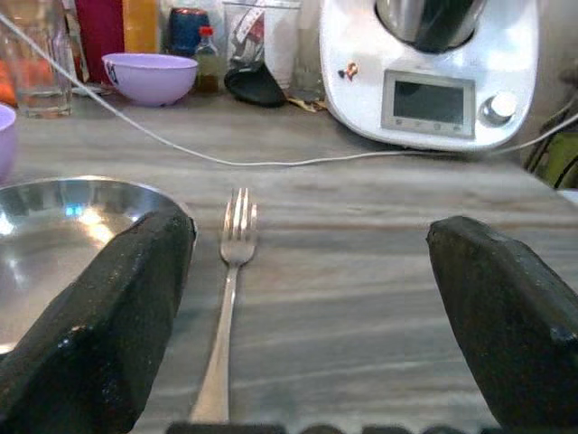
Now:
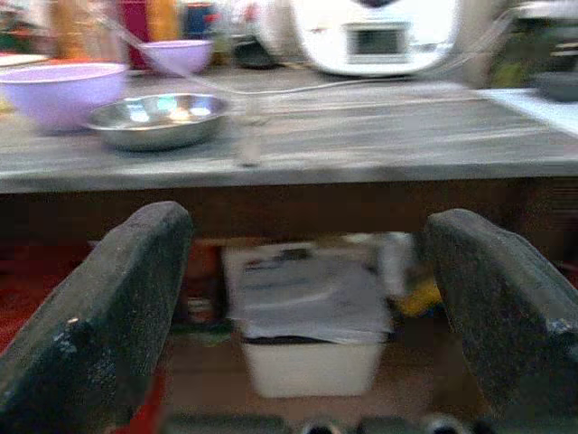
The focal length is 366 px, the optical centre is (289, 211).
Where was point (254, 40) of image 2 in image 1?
[258, 67]
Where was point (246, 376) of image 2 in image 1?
out of view
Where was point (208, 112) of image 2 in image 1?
hidden
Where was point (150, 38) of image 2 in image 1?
[119, 46]
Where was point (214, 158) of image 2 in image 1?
hidden
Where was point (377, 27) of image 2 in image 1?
[432, 81]
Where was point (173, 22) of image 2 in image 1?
[154, 28]
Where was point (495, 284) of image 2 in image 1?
on the gripper
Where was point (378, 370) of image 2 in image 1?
out of view
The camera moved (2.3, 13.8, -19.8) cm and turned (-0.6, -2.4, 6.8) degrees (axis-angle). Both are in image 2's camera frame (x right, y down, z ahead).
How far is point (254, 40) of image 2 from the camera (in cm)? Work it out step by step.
Match in image 1: (258, 67)
Lens distortion: small
Corrected for the turn = (258, 67) rotated by (0.6, 2.4, -6.8) degrees = (256, 67)
Parallax in y = 67 - 40 = 27 px
Pixels from centre = 67 - 211 = -144 px
Depth = (focal length * move down - pixels from centre * move ahead) / parallax = (366 * 13.8 - (-144) * (-19.8)) / 27 = (5050.8 - 2851.2) / 27 = 2199.6 / 27 = 81.5 cm
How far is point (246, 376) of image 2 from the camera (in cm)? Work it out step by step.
Match in image 1: out of view, so can't triangulate
Depth ~ 91.8 cm
